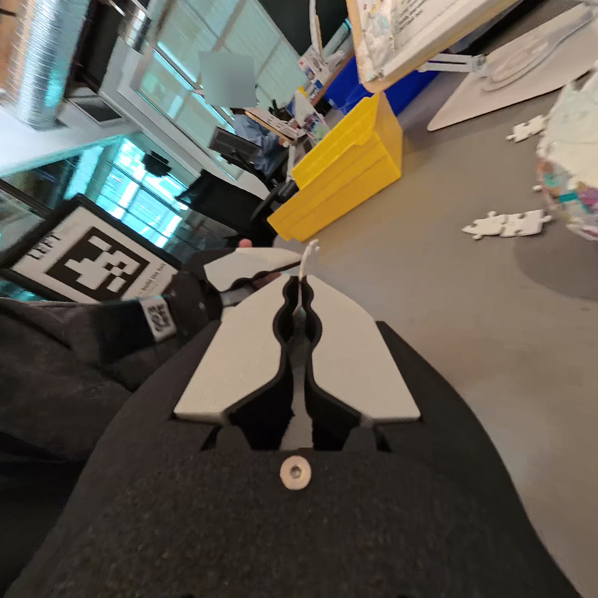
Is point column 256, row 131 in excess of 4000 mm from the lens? No
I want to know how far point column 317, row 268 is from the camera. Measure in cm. 48.6 cm
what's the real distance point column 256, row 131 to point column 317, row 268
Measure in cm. 205.0 cm
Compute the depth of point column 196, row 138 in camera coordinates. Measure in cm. 466.6 cm
